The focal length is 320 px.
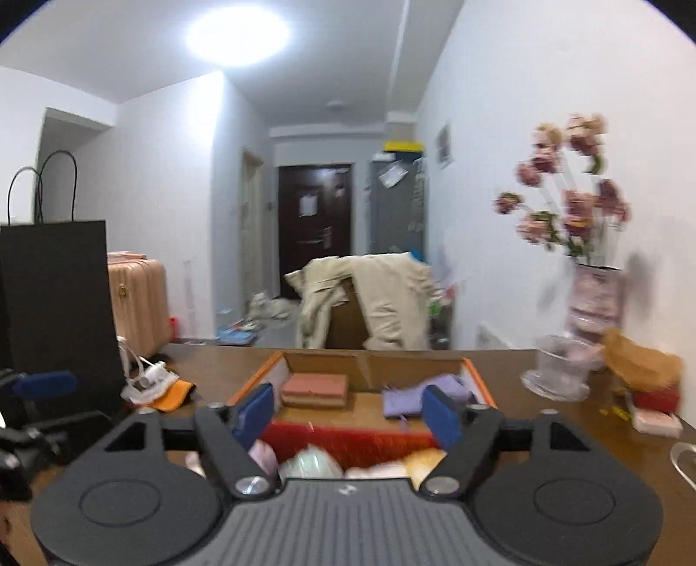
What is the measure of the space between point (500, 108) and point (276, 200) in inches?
156.90

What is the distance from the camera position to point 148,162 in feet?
8.109

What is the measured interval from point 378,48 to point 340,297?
238.3 centimetres

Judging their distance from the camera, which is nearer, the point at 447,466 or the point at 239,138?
the point at 447,466

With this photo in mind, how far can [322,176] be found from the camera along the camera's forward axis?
4508 millimetres

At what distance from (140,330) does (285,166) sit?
177.81 inches

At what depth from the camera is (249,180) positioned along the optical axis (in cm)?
379.2

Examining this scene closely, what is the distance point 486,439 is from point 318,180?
16.122 feet

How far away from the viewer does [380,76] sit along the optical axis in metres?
2.633

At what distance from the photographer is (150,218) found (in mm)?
2602

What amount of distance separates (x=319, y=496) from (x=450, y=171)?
2391 millimetres

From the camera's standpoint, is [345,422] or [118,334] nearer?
[345,422]

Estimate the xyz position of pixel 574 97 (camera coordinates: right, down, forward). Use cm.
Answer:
(66.0, -63.6, 61.3)

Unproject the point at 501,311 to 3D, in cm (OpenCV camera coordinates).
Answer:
(68.0, -1.4, 134.4)

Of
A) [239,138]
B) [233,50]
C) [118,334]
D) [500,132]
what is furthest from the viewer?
[239,138]

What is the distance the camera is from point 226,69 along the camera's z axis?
2.285 metres

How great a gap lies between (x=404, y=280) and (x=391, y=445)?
958 millimetres

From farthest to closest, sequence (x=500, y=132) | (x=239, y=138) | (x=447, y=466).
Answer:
(x=239, y=138)
(x=500, y=132)
(x=447, y=466)

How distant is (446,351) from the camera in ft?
2.463

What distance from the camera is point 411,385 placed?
0.547 metres

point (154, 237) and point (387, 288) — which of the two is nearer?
point (387, 288)

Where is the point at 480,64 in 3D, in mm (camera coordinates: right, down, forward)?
(693, -1327, 1238)

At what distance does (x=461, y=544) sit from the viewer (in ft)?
0.132
